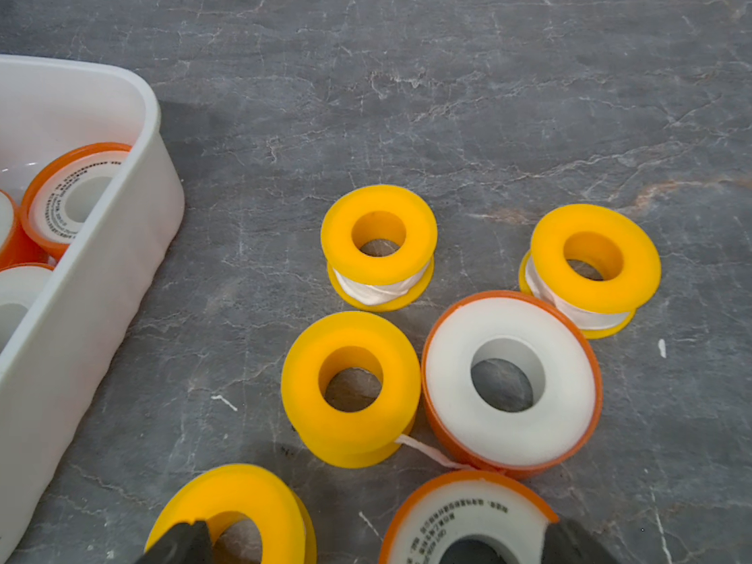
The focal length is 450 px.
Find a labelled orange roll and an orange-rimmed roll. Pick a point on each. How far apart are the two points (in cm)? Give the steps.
Labelled orange roll: at (67, 189), depth ≈ 24.8 cm
Orange-rimmed roll: at (507, 327), depth ≈ 20.0 cm
Difference across the image ≈ 23.6 cm
Depth difference = 24.8 - 20.0 = 4.8 cm
Straight-line distance = √(difference across the image² + depth difference²) = √(23.6² + 4.8²) = 24.1 cm
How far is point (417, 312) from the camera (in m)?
0.23
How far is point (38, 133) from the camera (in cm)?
27.4
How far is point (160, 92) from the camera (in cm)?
32.8
